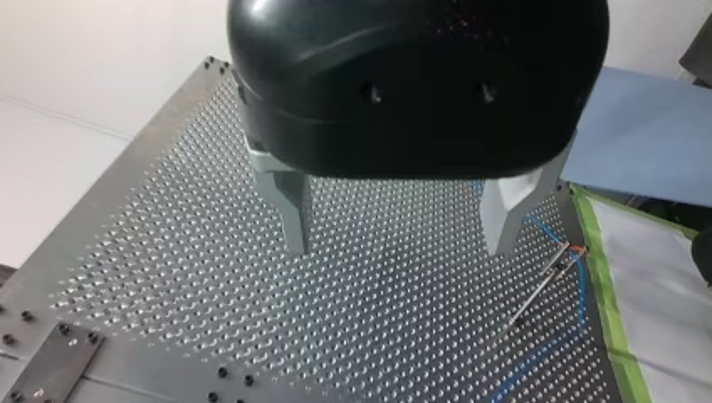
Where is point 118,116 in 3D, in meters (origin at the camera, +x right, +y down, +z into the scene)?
(-0.816, -0.338, 1.719)

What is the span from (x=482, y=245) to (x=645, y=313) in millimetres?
304

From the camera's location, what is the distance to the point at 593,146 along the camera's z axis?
1.21 m

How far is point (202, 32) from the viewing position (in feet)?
4.89

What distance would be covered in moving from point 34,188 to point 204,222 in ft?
3.69

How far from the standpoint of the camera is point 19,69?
1.64 m

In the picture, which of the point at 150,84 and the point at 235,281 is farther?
the point at 150,84

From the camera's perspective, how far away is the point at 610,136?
1.23 metres

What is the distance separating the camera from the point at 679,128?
4.191 feet

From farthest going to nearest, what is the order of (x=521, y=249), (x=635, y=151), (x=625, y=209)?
(x=635, y=151), (x=625, y=209), (x=521, y=249)

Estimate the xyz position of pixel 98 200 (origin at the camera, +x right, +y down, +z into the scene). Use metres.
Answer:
(-0.352, -0.022, 0.684)

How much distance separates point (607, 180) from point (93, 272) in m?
1.02

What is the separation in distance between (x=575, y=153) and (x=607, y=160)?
73 millimetres

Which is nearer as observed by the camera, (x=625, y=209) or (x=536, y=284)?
(x=536, y=284)

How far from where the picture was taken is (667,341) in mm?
842

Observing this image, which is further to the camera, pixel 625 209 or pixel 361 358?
pixel 625 209

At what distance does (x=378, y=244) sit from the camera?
0.79 meters

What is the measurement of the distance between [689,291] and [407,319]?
0.63 meters

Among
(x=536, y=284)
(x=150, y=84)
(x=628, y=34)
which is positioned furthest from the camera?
(x=150, y=84)

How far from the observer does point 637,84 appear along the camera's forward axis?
1.39 meters

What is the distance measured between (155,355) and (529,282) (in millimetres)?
575

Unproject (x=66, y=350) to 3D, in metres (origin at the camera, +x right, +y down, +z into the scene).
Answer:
(-0.303, 0.136, 0.526)

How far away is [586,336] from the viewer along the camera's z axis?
0.79 meters
